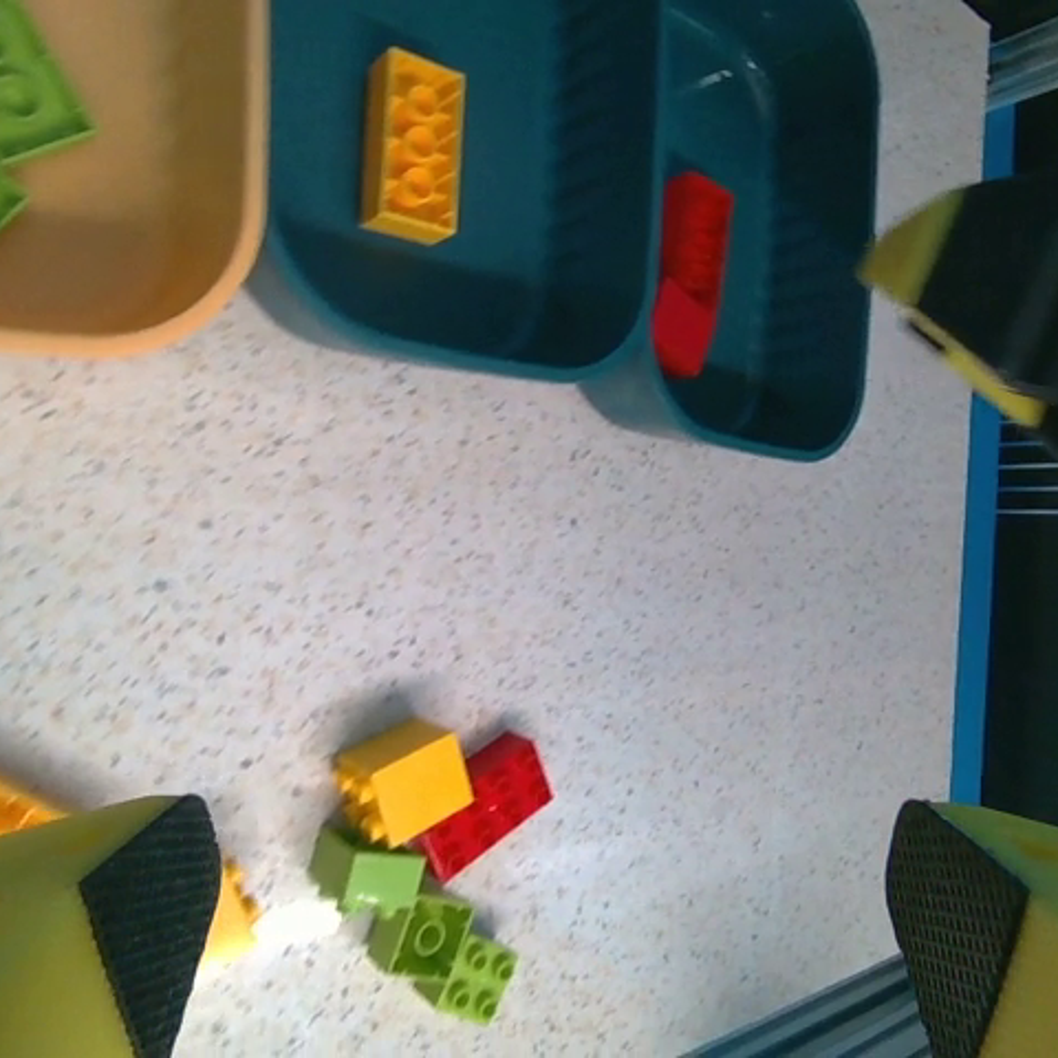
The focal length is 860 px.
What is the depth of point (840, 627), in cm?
55.4
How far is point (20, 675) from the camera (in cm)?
27.3
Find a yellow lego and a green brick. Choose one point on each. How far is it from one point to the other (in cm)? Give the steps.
Yellow lego: at (415, 93), depth: about 32.9 cm
Green brick: at (483, 968), depth: about 36.0 cm
Gap across the image: about 35.4 cm
Depth gap = 36.0 - 32.9 = 3.1 cm
Total distance = sqrt(gap across the image^2 + depth gap^2) = sqrt(35.4^2 + 3.1^2) = 35.5 cm
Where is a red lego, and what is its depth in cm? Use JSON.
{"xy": [508, 783], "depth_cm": 36.6}
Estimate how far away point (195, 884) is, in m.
0.09
